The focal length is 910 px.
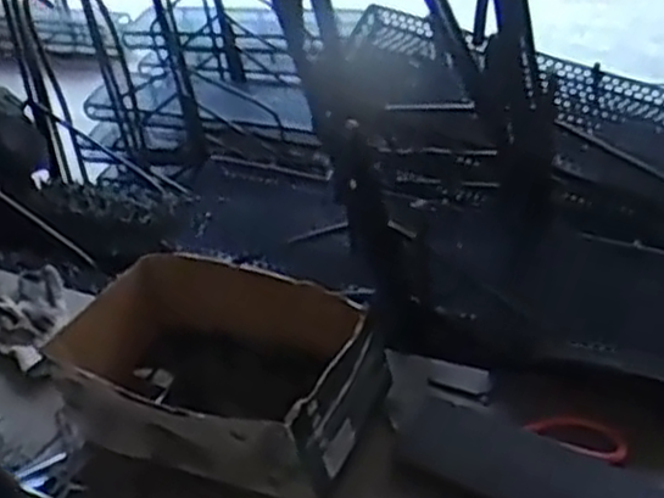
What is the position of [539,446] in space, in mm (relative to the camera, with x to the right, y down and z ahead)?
(184, 176, 794)

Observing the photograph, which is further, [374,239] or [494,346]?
[494,346]

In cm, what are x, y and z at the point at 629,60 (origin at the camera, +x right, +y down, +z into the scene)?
(74.4, -47.2, 225.4)

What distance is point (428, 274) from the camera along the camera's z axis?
90.5 cm

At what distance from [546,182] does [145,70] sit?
1.71 metres

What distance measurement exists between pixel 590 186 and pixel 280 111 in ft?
3.81

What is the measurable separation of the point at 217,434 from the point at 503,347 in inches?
13.74

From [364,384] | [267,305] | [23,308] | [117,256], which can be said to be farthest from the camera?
[117,256]

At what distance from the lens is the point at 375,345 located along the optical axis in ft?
2.73

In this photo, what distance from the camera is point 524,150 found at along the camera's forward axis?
990mm

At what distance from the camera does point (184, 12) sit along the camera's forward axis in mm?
2476

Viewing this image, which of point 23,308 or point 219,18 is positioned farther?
point 219,18

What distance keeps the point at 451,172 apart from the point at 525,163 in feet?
0.47

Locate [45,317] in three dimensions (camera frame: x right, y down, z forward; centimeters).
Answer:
(-33.1, 7.9, 106.5)

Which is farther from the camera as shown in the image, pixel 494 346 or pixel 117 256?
pixel 117 256

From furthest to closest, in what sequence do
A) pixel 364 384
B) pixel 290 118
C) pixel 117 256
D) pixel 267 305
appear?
pixel 290 118 → pixel 117 256 → pixel 267 305 → pixel 364 384

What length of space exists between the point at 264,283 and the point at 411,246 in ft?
0.49

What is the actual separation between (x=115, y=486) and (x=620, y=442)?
1.547 ft

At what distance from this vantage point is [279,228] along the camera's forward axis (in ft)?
4.10

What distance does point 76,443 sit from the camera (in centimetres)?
91.4

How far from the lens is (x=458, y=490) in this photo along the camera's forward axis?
30.25 inches

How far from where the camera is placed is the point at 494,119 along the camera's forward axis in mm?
955

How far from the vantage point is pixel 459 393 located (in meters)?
0.87
